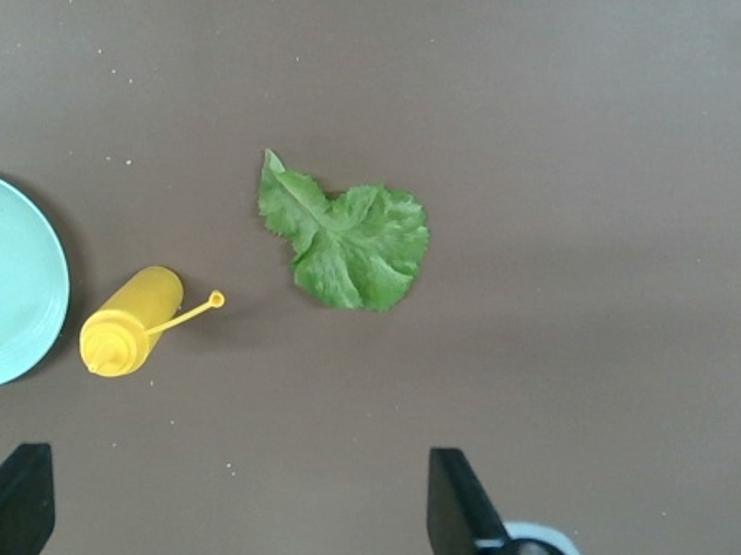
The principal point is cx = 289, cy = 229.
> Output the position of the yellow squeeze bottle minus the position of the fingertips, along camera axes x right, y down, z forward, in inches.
[-3.9, 0.3, 10.1]
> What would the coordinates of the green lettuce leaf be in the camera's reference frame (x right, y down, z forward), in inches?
[2.4, 0.4, 21.9]
